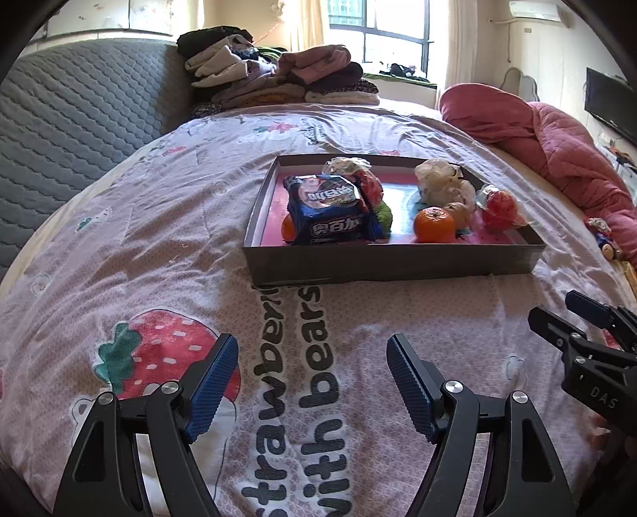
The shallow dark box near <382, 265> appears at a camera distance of 18.2 centimeters.
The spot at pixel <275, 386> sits 12.9 centimeters from the camera.
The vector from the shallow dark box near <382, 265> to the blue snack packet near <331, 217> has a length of 5.8 centimeters.
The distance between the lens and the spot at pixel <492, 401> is 6.2 centimeters.
